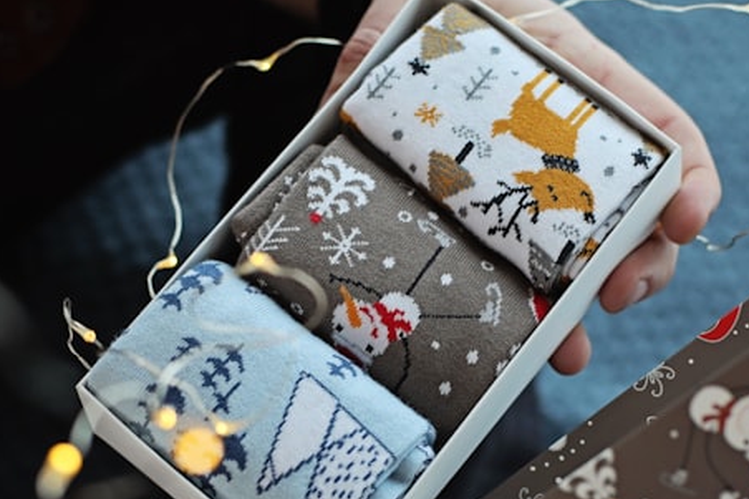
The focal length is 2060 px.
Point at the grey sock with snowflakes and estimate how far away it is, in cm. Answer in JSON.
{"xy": [390, 277], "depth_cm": 74.6}
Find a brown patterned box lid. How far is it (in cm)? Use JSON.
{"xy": [652, 478], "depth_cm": 65.2}
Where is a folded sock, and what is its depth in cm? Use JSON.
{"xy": [262, 416], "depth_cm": 72.0}
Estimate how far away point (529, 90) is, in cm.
75.7
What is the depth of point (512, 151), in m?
0.752
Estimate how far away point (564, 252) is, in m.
0.745
